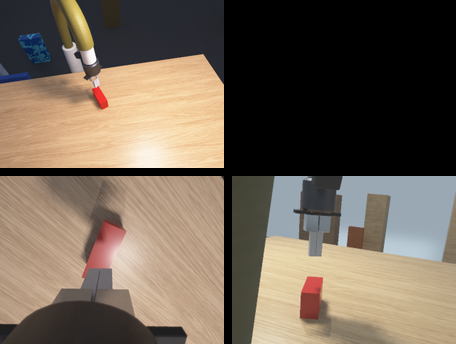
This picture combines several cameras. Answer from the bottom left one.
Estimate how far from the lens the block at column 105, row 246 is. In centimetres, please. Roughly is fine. 20 cm, roughly.
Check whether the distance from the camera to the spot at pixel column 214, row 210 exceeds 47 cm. no
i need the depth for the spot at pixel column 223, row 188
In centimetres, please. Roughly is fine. It's roughly 22 cm from the lens.
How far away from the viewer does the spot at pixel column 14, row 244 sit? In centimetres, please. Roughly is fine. Roughly 25 cm from the viewpoint.
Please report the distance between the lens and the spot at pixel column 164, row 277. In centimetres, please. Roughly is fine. It's 28 cm away.
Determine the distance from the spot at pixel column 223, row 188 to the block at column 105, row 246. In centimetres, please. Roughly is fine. 22 cm or so.
